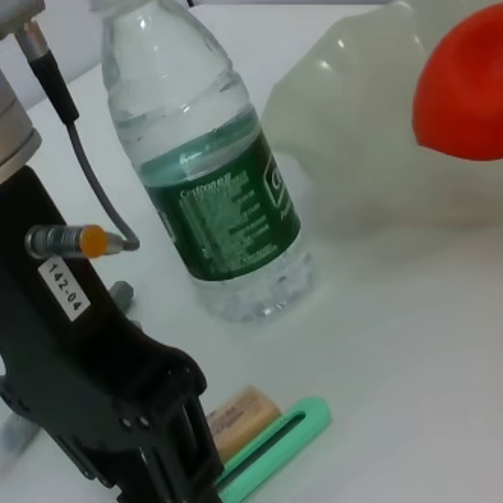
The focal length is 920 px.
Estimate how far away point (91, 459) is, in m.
0.32
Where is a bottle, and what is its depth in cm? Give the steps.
Position in the image: (186, 120)
Edge pixels: (130, 159), (247, 100)
Apparent size = √((247 - 130)² + (159 - 100)²) = 131 px
True size ≈ 5.7 cm
Depth = focal length × true size / apparent size = 920 × 5.7 / 131 = 40.0 cm
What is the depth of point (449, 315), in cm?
38.3
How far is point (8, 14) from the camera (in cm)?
27.7
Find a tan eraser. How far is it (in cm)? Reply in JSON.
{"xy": [249, 412], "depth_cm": 36.3}
